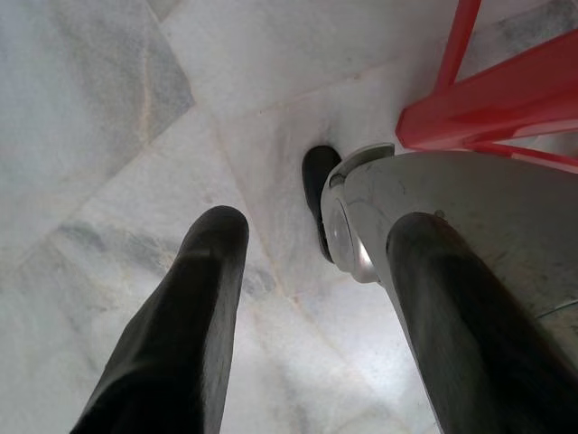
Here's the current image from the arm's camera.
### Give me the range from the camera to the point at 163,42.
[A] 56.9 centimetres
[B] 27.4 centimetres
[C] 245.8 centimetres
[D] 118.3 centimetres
A

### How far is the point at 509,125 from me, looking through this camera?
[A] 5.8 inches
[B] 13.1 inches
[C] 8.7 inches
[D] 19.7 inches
B

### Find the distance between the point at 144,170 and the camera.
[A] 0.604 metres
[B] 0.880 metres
A

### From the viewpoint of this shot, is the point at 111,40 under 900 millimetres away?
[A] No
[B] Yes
B

